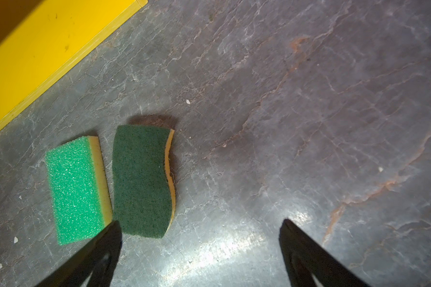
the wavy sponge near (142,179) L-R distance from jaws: 5.7 cm to the left.
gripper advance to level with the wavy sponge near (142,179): 7.6 cm.
